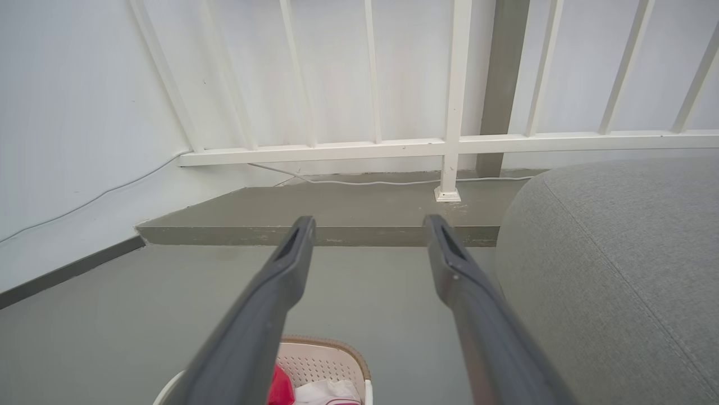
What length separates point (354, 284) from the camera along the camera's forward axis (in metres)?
0.700

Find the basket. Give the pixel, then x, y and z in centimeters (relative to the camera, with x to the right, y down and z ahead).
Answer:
(331,355), at (-4.4, 24.7, 43.9)

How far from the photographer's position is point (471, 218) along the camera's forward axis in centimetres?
76.2

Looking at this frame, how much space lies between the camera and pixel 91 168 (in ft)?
2.548

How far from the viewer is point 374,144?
31.27 inches

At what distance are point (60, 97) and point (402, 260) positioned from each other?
99.6 cm

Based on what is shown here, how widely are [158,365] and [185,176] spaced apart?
59.0cm

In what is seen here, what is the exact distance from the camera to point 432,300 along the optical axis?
63.5 cm

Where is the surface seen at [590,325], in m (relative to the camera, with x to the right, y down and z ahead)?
(0.245, 0.132, 0.284)

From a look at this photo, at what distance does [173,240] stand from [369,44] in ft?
2.824

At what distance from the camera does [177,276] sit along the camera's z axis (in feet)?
2.605

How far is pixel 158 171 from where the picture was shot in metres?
0.884

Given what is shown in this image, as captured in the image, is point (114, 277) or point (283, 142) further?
point (283, 142)

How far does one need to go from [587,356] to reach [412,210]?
0.567m

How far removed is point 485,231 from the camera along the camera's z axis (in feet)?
2.426

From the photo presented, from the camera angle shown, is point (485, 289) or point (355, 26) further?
point (355, 26)

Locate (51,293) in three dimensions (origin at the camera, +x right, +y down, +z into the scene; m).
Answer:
(-0.925, 0.281, 0.783)

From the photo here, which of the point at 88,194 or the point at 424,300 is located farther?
the point at 88,194
